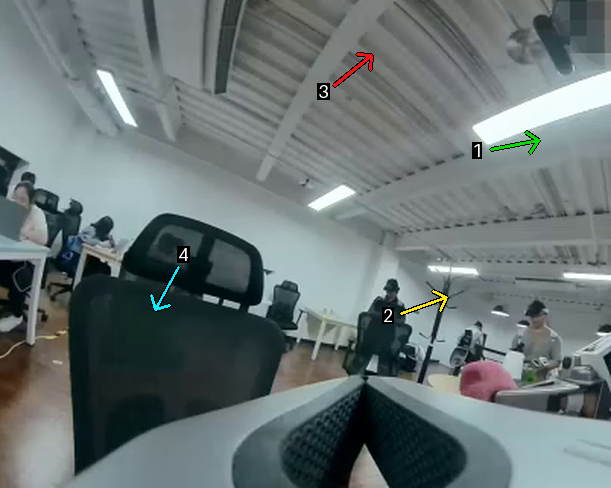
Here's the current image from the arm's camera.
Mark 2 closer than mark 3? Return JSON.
{"value": false}

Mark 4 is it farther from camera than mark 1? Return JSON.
{"value": false}

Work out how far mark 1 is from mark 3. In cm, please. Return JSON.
{"value_cm": 150}

